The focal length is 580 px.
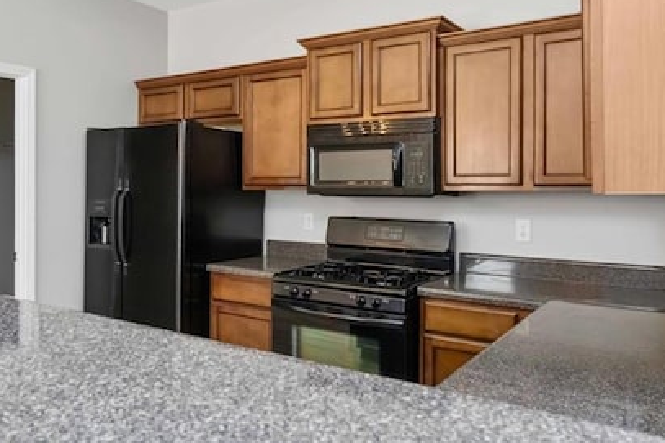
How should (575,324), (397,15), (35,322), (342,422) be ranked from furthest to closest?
(397,15) > (575,324) > (35,322) > (342,422)

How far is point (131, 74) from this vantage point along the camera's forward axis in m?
3.89

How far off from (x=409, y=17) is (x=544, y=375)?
2.42 metres

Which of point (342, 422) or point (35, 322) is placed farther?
point (35, 322)

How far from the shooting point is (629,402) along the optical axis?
50.5 inches

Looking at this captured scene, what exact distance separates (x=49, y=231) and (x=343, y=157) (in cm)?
185

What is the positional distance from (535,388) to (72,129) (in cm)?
313

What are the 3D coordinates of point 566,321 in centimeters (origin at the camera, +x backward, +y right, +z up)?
(-204, 76, -33)

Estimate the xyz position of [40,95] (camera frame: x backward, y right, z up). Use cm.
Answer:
(-327, -177, 76)

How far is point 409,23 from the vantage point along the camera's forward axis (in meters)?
2.88

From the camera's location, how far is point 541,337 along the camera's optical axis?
1798 mm

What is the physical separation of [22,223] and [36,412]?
310cm

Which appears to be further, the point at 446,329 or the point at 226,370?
the point at 446,329

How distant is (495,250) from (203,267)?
1.60m

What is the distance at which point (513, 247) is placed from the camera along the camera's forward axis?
311 centimetres

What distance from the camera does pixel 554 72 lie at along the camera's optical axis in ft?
8.88

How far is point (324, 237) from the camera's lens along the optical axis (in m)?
3.61

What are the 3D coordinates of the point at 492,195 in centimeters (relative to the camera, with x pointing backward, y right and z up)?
(-316, 83, 14)

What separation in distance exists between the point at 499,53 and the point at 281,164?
4.26 feet

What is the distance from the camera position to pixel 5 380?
2.03 feet

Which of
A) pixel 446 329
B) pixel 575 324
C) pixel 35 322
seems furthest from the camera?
pixel 446 329

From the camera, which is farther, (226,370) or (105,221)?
(105,221)

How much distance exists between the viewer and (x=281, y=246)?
148 inches
